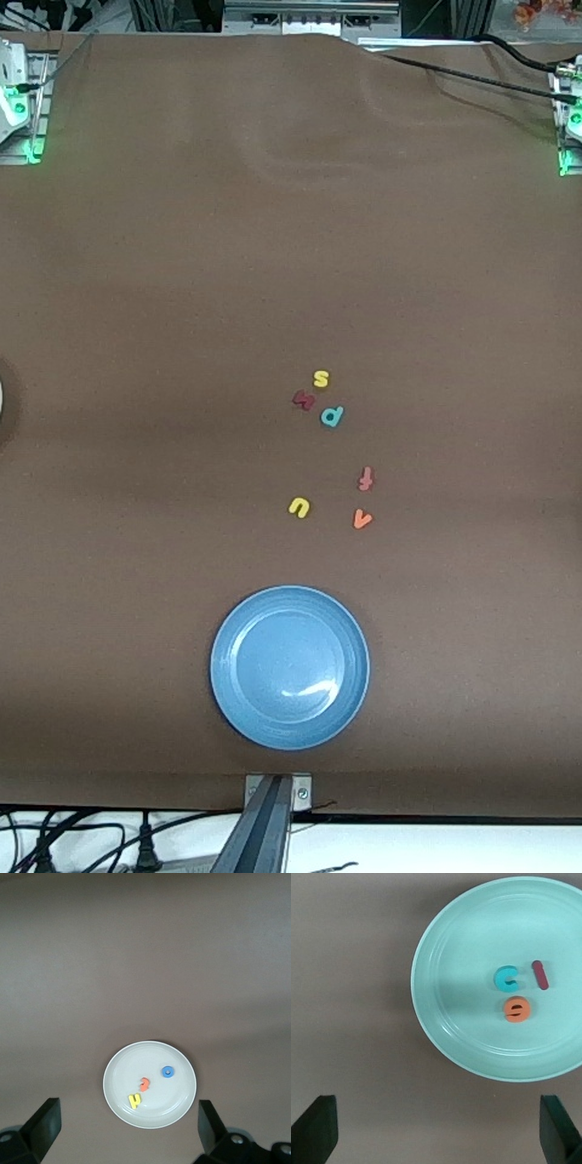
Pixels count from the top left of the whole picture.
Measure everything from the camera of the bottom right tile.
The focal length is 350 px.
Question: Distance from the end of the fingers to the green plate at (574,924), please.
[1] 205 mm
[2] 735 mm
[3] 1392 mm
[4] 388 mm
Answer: [1]

